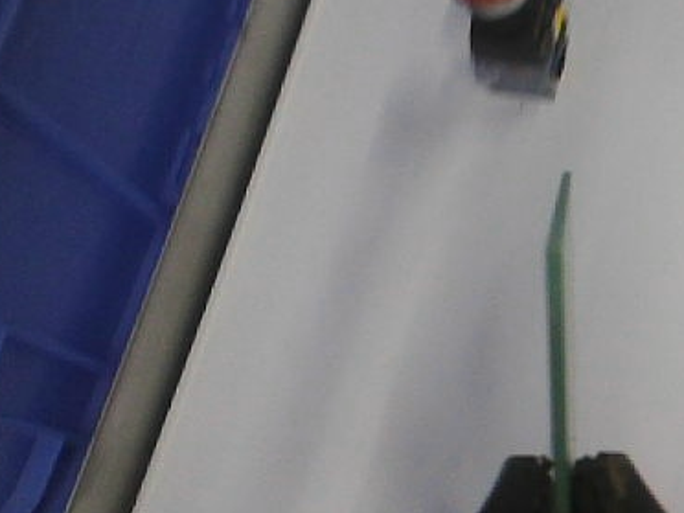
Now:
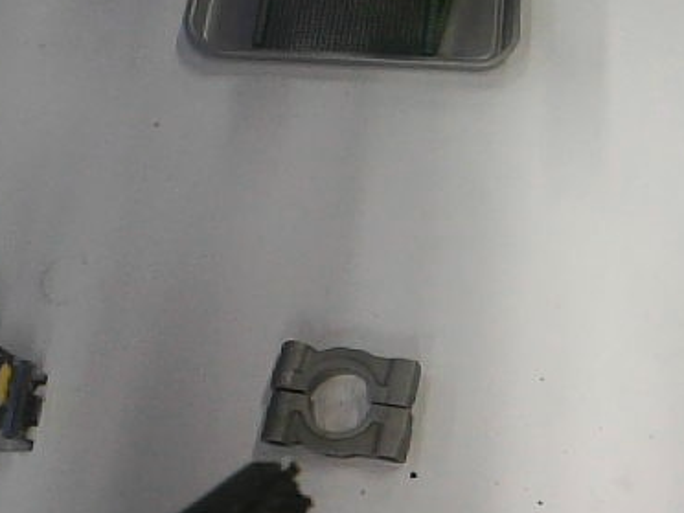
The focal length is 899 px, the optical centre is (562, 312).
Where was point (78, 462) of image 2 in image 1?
[589, 108]
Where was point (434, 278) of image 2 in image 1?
out of view
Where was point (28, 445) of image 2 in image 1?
[553, 89]
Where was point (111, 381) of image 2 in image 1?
[618, 47]
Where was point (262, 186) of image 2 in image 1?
out of view
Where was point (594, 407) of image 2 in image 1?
out of view
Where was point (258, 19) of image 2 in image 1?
out of view
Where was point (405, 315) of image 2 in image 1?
out of view
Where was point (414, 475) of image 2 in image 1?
out of view
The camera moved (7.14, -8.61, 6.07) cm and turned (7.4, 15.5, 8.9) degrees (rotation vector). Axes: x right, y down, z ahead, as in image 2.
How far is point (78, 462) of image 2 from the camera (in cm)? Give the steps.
Same point in image 1: (589, 108)
Lens distortion: small
With the camera's turn undone = (589, 108) rotated by (-7.4, -15.5, -8.9) degrees = (320, 240)
Parallax in x = 320 - 78 = 242 px
Pixels from centre = 320 - 562 = -242 px
Depth = (focal length * move right - pixels from centre * move ahead) / parallax = (899 * 7.14 - (-242) * 6.07) / 242 = (6418.86 - (-1468.94)) / 242 = 7887.8 / 242 = 32.6 cm
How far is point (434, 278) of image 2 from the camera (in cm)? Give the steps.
Same point in image 1: out of view, so can't triangulate
Depth ≈ 36.5 cm
